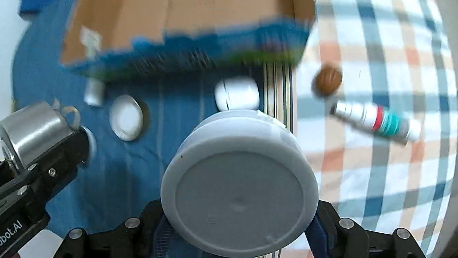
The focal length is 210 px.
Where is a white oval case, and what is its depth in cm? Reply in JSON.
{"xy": [237, 94], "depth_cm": 27.3}
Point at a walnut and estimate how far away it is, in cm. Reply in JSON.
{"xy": [327, 81], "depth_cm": 24.4}
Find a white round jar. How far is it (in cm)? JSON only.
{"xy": [240, 189], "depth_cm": 7.6}
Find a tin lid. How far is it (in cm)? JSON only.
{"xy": [126, 118], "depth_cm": 29.7}
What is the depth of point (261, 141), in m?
0.07
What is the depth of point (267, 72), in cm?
27.4
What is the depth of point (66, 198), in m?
0.35
